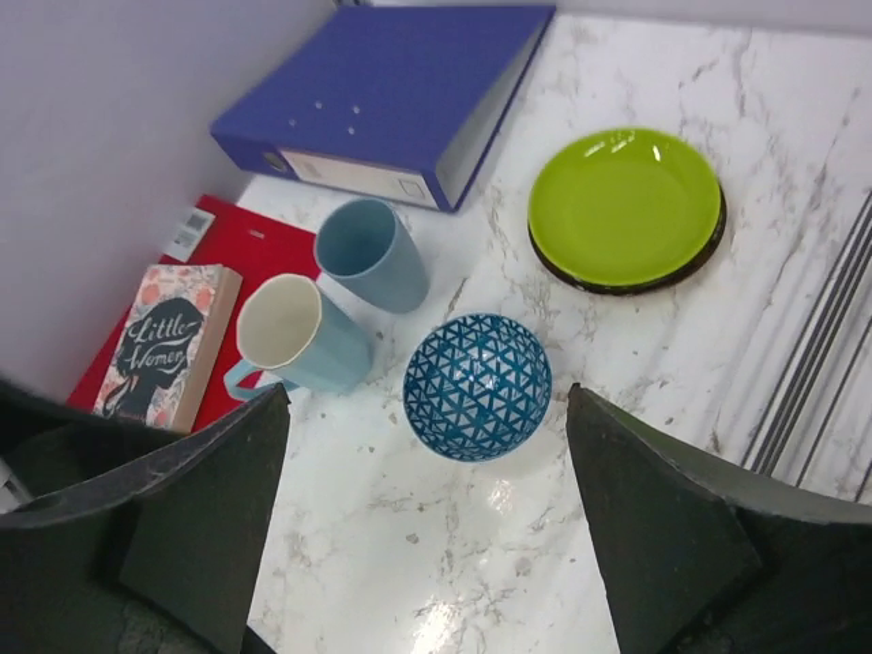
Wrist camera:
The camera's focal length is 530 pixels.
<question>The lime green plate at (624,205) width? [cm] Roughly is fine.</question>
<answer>15 centimetres</answer>
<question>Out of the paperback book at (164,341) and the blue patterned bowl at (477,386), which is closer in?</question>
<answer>The blue patterned bowl</answer>
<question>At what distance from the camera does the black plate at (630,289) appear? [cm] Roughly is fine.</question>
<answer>42 centimetres</answer>
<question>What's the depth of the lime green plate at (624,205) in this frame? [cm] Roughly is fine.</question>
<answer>45 centimetres</answer>
